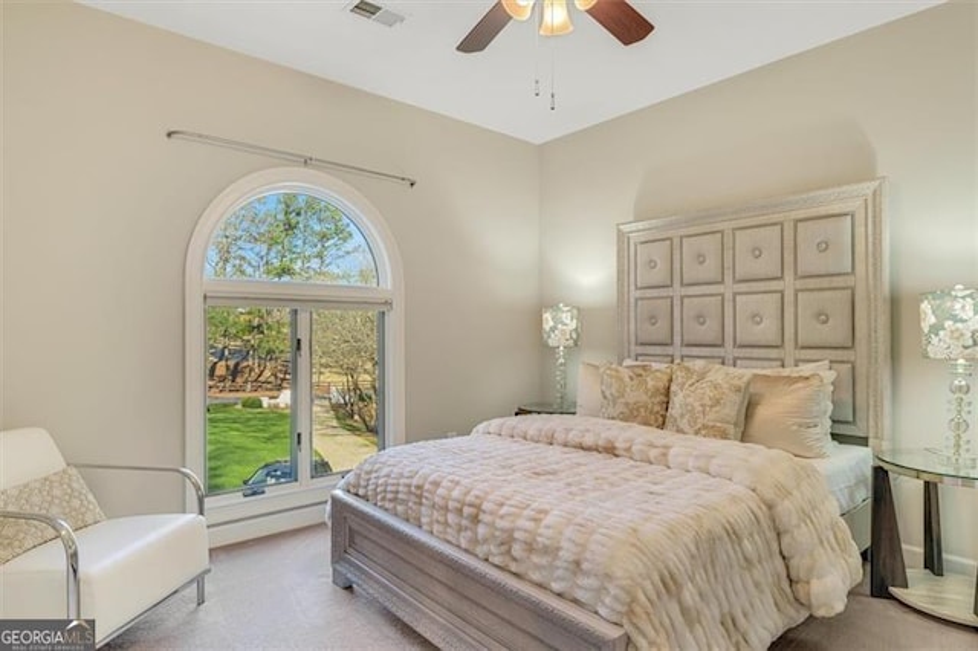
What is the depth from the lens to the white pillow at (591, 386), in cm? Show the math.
Edge pixels: (591, 362), (588, 416)
Real size across the view ≈ 36.8 cm
Size in the image = √((591 − 588)² + (416 − 362)²) = 54 px
Focal length ≈ 560 px
Distance = focal length × real size / size in the image = 560 × 36.8 / 54 = 381.6 cm
